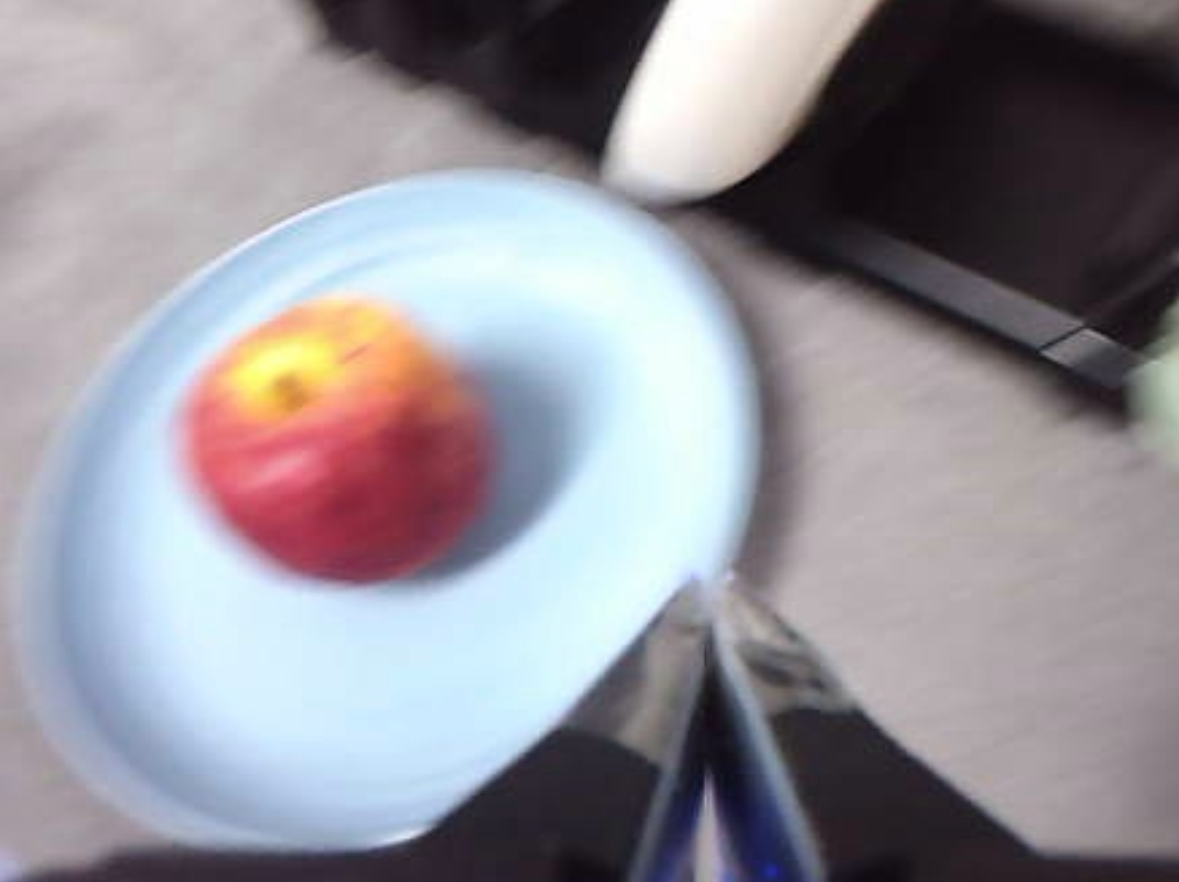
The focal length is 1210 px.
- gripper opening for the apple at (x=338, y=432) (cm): 7.6
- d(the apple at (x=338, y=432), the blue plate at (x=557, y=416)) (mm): 84
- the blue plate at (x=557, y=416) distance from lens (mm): 359
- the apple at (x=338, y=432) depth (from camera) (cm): 28.6
